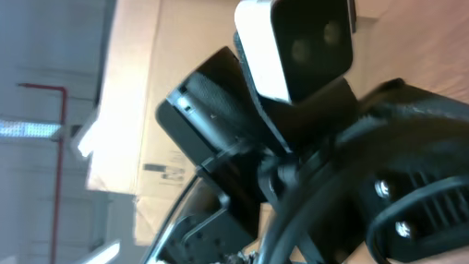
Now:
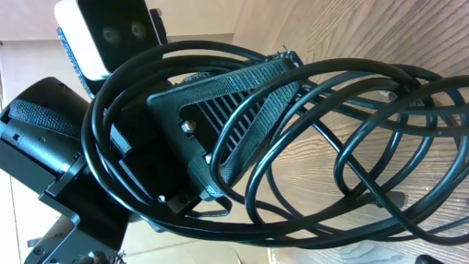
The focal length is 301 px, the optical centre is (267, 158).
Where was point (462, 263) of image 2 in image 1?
out of view
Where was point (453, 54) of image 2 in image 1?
out of view
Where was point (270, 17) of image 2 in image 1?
[441, 11]
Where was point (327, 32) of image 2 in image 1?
out of view
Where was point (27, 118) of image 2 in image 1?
moved
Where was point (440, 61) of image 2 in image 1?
out of view
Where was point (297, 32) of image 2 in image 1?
out of view
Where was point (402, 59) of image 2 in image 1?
out of view
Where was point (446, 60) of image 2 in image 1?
out of view
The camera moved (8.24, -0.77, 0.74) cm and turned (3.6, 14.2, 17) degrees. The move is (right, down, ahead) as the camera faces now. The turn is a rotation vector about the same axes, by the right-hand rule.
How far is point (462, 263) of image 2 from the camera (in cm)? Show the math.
Same point in image 1: out of view, so can't triangulate
Depth by eye ≈ 26.1 cm
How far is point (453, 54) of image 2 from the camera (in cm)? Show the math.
Same point in image 1: out of view, so can't triangulate
Depth by eye ≈ 23.2 cm
